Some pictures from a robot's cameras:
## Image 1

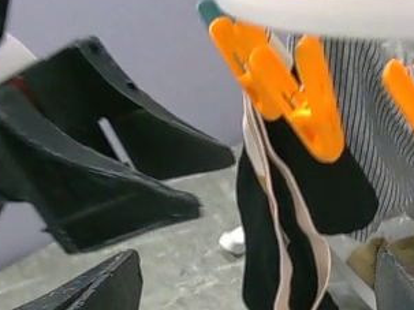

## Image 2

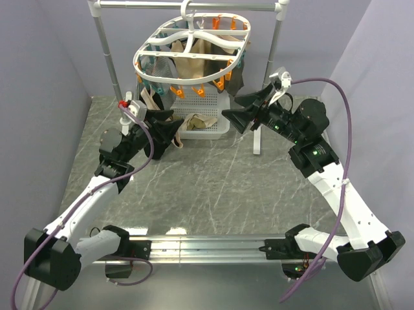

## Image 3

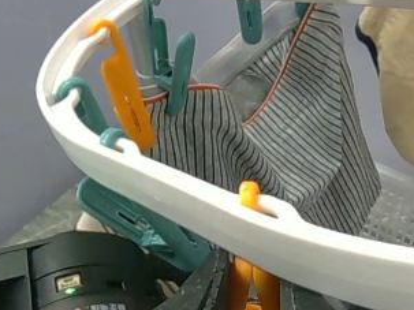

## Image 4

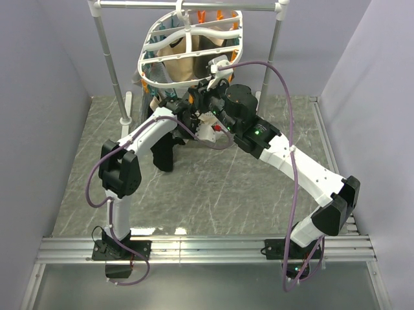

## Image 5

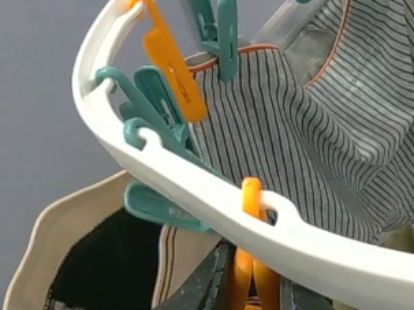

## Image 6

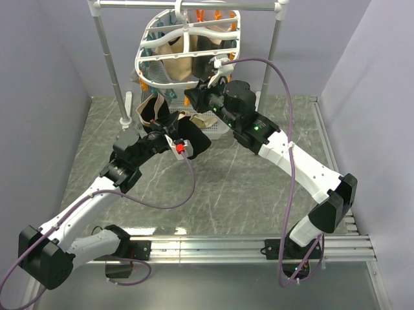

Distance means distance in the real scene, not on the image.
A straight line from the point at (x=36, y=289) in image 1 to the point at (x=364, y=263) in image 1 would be 474 millimetres long.
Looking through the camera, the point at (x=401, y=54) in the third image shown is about 465 millimetres away.
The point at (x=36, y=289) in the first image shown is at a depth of 797 millimetres.
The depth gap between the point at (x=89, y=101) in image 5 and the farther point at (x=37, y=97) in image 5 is 483 millimetres.
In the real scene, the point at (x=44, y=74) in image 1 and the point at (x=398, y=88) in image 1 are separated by 220 millimetres, point to point.
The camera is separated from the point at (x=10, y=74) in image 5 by 655 millimetres.
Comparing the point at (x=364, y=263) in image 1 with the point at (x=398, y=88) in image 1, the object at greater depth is the point at (x=364, y=263) in image 1.
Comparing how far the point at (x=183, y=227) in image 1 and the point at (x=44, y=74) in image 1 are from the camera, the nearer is the point at (x=44, y=74) in image 1.
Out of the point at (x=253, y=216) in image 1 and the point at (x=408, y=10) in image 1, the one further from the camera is the point at (x=253, y=216) in image 1.
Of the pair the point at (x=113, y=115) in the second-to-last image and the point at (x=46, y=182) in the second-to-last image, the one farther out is the point at (x=46, y=182) in the second-to-last image.
